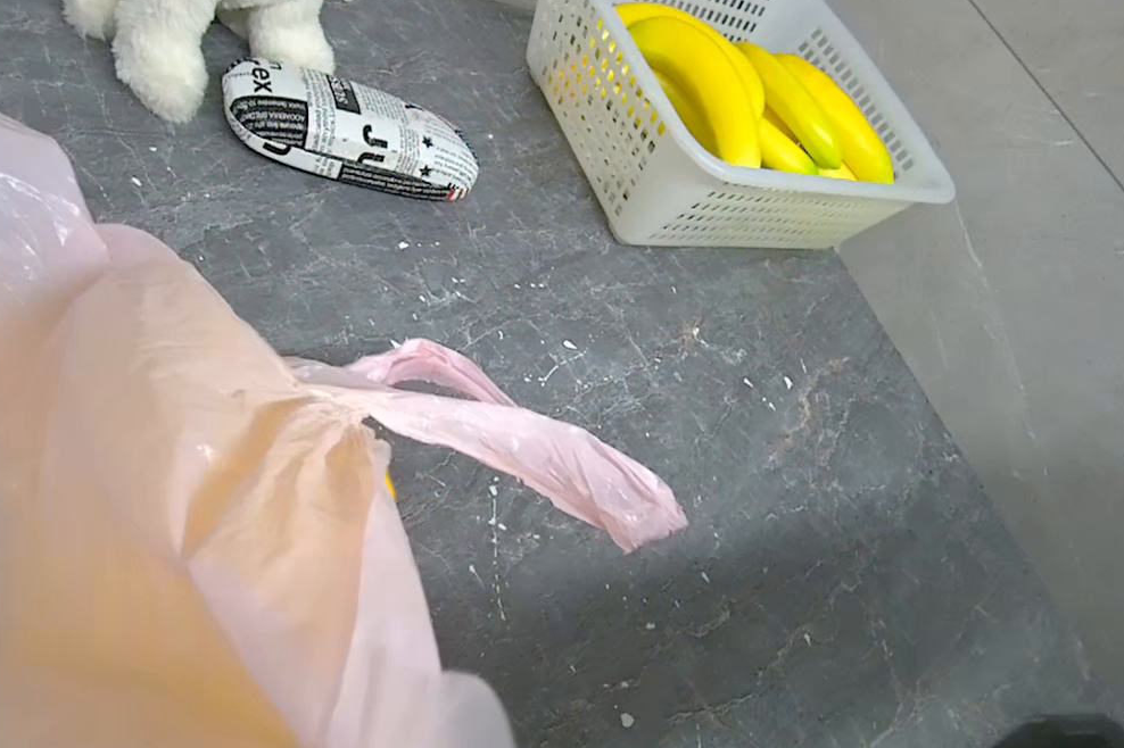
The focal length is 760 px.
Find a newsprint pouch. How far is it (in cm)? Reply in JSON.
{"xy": [347, 139], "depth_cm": 44.6}
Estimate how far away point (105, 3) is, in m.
0.419
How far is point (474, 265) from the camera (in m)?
0.496
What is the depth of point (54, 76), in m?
0.414
